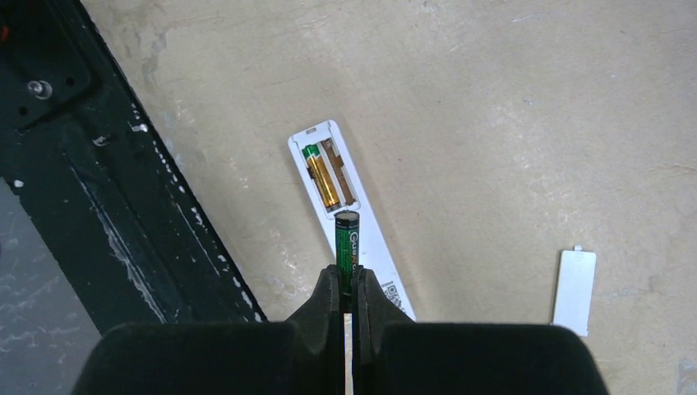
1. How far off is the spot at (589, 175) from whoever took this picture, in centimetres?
24.7 cm
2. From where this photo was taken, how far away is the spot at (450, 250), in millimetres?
255 mm
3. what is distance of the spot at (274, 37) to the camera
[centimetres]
24.8 cm
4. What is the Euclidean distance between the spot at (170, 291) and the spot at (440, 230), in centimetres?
20.3 cm
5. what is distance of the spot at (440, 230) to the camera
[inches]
10.0 in
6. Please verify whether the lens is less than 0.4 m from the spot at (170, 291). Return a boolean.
true
